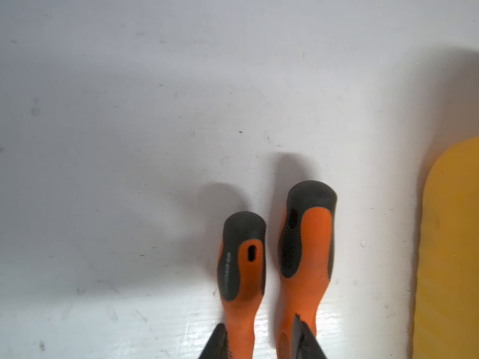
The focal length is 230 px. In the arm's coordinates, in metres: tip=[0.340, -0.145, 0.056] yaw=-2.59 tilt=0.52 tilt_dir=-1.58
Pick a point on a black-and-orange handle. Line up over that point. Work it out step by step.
Black-and-orange handle: at (308, 226)
Where the gripper would land: (250, 312)
Offset right in the image ≈ 0.028 m
Offset up in the image ≈ 0.039 m
Image right, in the arm's axes = (cos(yaw), sin(yaw)) = (cos(-2.59), sin(-2.59)) = (-0.852, -0.524)
Image up, in the arm's axes = (-sin(yaw), cos(yaw)) = (0.524, -0.852)
Move = offset right · image right + offset up · image up = 0.028 · (-0.852, -0.524) + 0.039 · (0.524, -0.852) = (-0.003, -0.048) m
Target = tip + move = (0.340, -0.145) + (-0.003, -0.048) = (0.337, -0.193) m
Length of the move = √((-0.003)² + (-0.048)²) = 0.048 m
Lined up already (within 0.02 m)? 0.048 ≥ 0.02, so no
